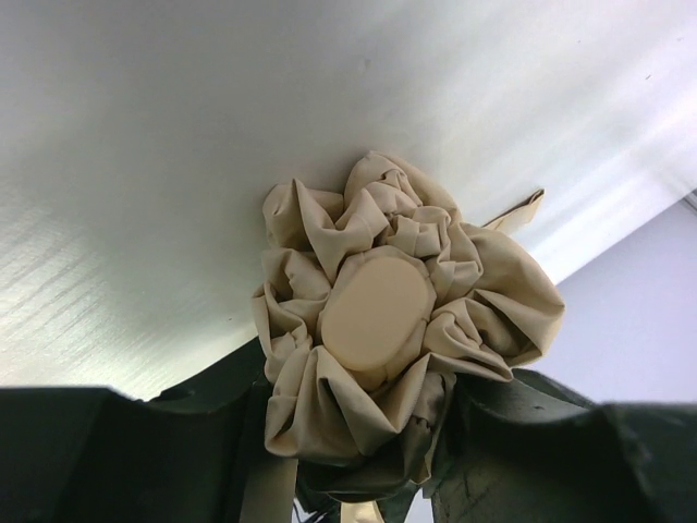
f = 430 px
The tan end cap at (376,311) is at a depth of 8cm.
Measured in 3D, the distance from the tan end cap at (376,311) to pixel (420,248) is 2cm.
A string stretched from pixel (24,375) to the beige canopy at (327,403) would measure 7cm.
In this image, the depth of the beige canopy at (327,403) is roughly 8cm.
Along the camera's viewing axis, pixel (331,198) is 10cm out.
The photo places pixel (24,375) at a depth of 10cm.
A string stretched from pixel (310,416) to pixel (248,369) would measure 2cm.
